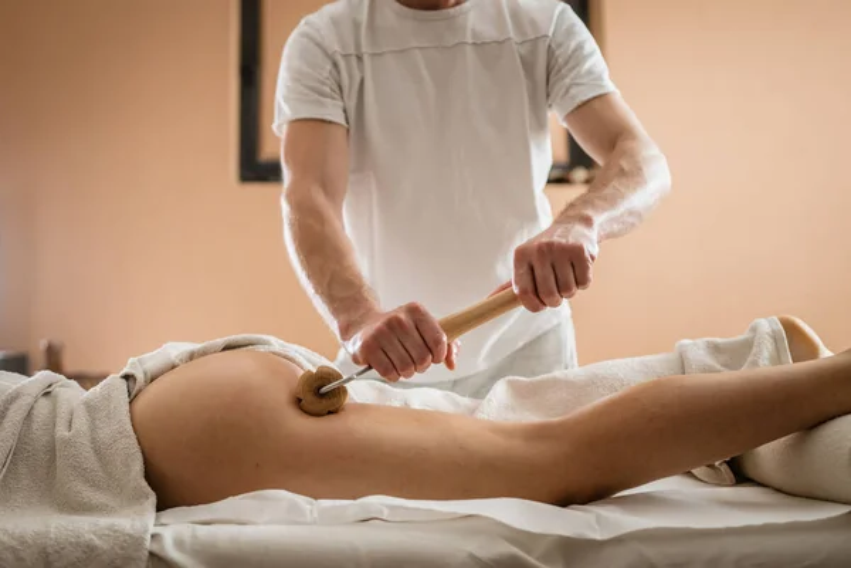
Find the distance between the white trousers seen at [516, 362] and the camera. 1.97m
